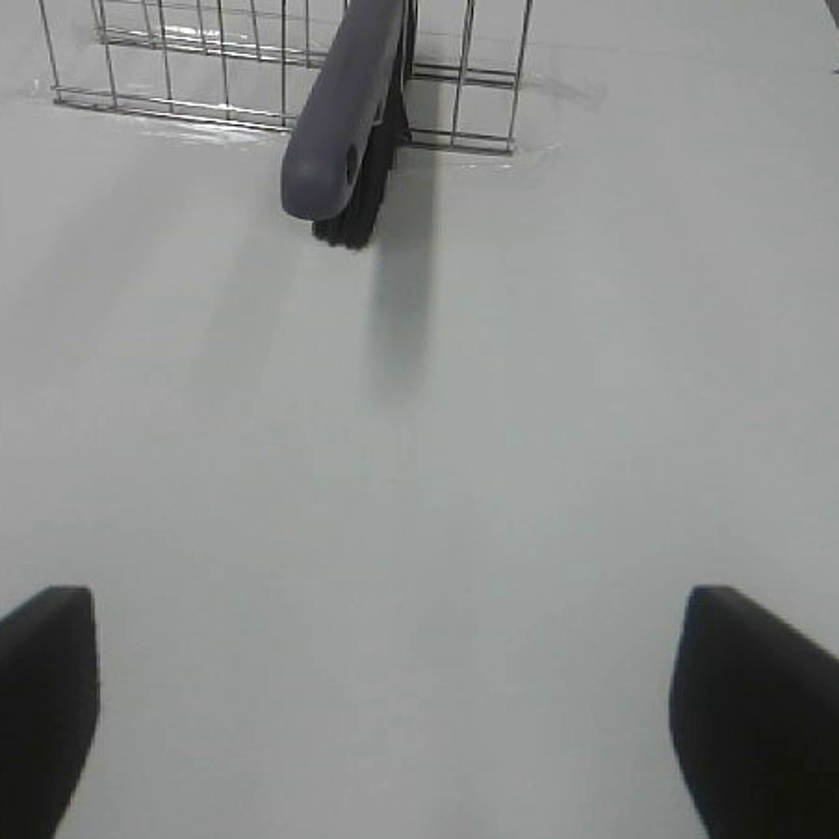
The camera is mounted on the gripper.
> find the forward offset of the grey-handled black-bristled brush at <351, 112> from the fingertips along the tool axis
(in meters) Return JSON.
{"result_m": 0.295}
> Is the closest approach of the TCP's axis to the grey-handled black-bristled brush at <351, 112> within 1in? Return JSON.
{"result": false}
